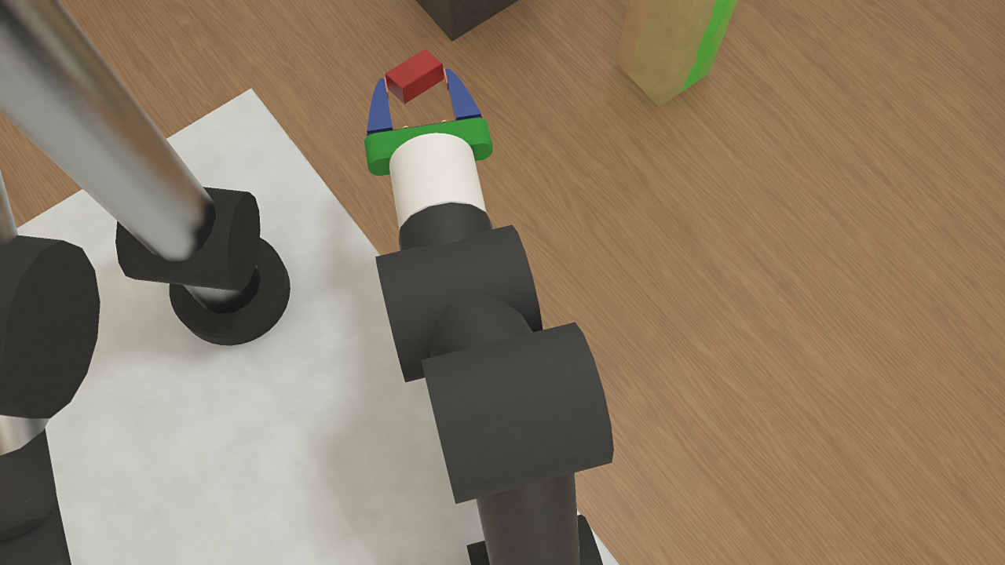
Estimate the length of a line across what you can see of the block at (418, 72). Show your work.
Real size: about 5.4 cm
Edge pixels: (390, 91), (439, 60)
Size in the image = sqrt((439 - 390)^2 + (91 - 60)^2) = 58 px
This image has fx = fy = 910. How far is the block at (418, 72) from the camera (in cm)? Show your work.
Distance from the camera = focal length * real size / size in the image = 910 * 5.4 / 58 = 84.7 cm
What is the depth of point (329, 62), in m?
2.099
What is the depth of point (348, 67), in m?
2.094
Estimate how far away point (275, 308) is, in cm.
96.8
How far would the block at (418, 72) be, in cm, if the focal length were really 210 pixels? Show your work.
Distance from the camera = focal length * real size / size in the image = 210 * 5.4 / 58 = 19.6 cm
